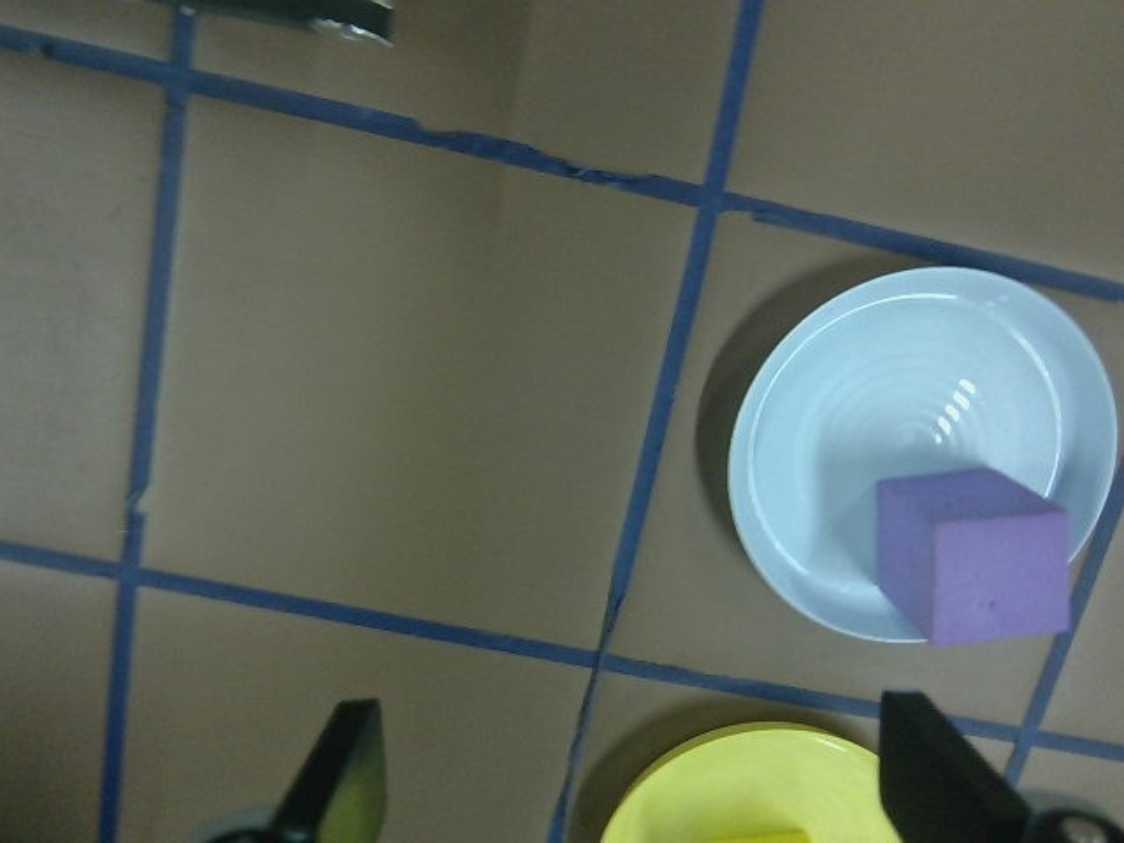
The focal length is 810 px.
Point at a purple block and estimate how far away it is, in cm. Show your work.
Pixel: (973, 548)
Endpoints: (964, 470), (984, 640)
Apparent span = √((984 − 964)² + (640 − 470)²) = 171 px
True span ≈ 8.1 cm
Depth = focal length × true span / apparent span = 810 × 8.1 / 171 = 38.4 cm
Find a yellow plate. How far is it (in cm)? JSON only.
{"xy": [740, 782], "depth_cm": 43.9}
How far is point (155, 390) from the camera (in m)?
0.390
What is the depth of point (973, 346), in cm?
38.9
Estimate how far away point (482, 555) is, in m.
0.413
